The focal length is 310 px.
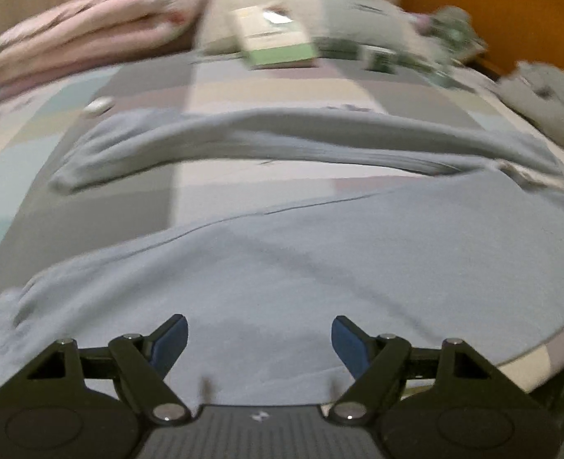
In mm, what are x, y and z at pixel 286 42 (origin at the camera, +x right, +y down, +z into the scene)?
(19, -468, 670)

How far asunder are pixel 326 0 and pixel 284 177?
0.71m

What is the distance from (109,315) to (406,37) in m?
0.96

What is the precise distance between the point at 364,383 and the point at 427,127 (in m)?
0.40

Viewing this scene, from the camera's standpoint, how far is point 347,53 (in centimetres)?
74.4

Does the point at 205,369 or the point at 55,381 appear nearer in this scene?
the point at 55,381

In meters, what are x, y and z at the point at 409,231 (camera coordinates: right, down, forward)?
(0.131, 0.001, 0.298)

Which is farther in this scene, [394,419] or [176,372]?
[176,372]

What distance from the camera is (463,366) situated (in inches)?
3.10

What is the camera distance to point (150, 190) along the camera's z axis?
0.32 m

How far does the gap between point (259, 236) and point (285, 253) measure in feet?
0.10

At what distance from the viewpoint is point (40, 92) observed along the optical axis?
67.7 centimetres

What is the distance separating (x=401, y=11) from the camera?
79.4cm

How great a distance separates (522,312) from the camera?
9.07 inches

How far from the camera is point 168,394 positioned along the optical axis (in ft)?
0.21

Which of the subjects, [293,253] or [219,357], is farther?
[293,253]

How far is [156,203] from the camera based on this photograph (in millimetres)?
309

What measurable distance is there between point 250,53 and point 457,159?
533mm

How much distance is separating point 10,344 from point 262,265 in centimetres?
24.8

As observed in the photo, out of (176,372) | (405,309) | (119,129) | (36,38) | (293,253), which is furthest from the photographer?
(36,38)

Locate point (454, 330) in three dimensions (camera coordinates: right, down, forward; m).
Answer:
(0.147, 0.082, 0.220)

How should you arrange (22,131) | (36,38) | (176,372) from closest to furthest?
(176,372)
(22,131)
(36,38)

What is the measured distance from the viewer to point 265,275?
25.4 centimetres
